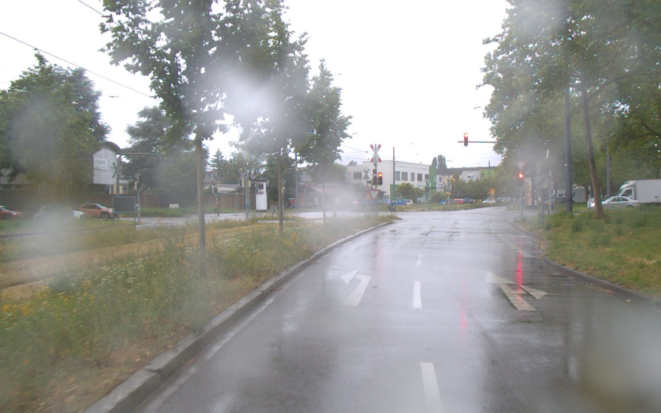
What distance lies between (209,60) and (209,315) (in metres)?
5.05

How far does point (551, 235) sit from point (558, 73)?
24.0 feet

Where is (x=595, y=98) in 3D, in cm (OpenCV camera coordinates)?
(1426, -553, 3138)

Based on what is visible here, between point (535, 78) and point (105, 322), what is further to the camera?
point (535, 78)

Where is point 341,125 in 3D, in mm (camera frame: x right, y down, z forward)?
(466, -3113, 23741)

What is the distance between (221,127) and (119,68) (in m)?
1.92

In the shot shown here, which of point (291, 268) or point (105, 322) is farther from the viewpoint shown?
point (291, 268)

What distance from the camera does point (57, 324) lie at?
17.6ft

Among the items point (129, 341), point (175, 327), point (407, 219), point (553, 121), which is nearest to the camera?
point (129, 341)

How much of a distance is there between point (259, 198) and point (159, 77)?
68097mm

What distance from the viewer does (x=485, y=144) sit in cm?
4080

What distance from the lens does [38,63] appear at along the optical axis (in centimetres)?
2091

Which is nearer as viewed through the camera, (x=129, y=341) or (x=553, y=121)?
(x=129, y=341)

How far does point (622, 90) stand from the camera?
3050cm

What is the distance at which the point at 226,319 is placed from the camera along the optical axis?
6.93 m

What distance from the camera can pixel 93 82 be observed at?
261 ft

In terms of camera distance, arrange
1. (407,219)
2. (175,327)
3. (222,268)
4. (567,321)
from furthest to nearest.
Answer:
(407,219), (222,268), (567,321), (175,327)

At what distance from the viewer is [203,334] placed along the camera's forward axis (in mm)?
6317

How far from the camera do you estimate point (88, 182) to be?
79.7m

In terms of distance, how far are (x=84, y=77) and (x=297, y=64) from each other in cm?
7047

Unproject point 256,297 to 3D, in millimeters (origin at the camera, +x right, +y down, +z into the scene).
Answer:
(-1076, 1267, 8633)

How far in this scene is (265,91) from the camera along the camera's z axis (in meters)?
17.0

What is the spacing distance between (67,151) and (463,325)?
18979mm
